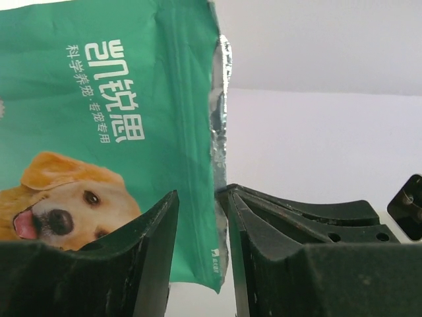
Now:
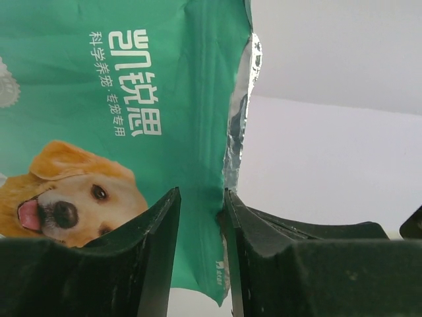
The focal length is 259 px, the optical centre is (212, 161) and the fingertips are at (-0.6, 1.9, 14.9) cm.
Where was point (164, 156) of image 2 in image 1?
[149, 158]
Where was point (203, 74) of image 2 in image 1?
[179, 77]
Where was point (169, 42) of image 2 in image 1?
[143, 50]
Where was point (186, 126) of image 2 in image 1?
[167, 129]
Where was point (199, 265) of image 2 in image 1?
[195, 256]
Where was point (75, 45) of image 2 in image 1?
[53, 59]
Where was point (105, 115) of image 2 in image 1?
[90, 124]
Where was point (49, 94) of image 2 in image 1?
[33, 107]
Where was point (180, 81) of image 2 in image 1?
[157, 86]
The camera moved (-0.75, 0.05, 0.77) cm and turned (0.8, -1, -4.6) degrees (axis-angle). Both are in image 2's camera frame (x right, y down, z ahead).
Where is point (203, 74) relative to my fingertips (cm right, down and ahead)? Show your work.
Same point in image 1: (179, 77)
Lens distortion: small
Without the rotation = (179, 77) rotated by (-0.8, 1, 4.6) degrees = (190, 79)
Parallax in x = 190 − 203 = -13 px
Pixels from centre = 190 − 212 = -22 px
Depth = (focal length × move right − pixels from centre × move ahead) ÷ parallax = (259 × (-0.75) − (-22) × 0.77) ÷ (-13) = (-194.25 − (-16.94)) ÷ (-13) = -177.31 ÷ (-13) = 13.6 cm
Right of the camera = (x − centre x) × depth ÷ focal length = (203 − 212) × 13.6 ÷ 259 = -0.5 cm
Down from the camera = (y − centre y) × depth ÷ focal length = (74 − 161) × 13.6 ÷ 259 = -4.6 cm
Offset = (right, down, depth) − fingertips = (-0.5, -4.6, 13.6) − (-0.6, 1.9, 14.9) = (0.1, -6.5, -1.3) cm
Between the fingers? no
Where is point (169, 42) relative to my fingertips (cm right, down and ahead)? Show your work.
Same point in image 1: (143, 50)
Lens distortion: small
Without the rotation = (143, 50) rotated by (-0.8, 1, 4.6) degrees = (157, 50)
Parallax in x = 157 − 169 = -12 px
Pixels from centre = 157 − 212 = -55 px
Depth = (focal length × move right − pixels from centre × move ahead) ÷ parallax = (259 × (-0.75) − (-55) × 0.77) ÷ (-12) = (-194.25 − (-42.35)) ÷ (-12) = -151.9 ÷ (-12) = 12.7 cm
Right of the camera = (x − centre x) × depth ÷ focal length = (169 − 212) × 12.7 ÷ 259 = -2.1 cm
Down from the camera = (y − centre y) × depth ÷ focal length = (42 − 161) × 12.7 ÷ 259 = -5.8 cm
Offset = (right, down, depth) − fingertips = (-2.1, -5.8, 12.7) − (-0.6, 1.9, 14.9) = (-1.5, -7.7, -2.2) cm
Between the fingers? no
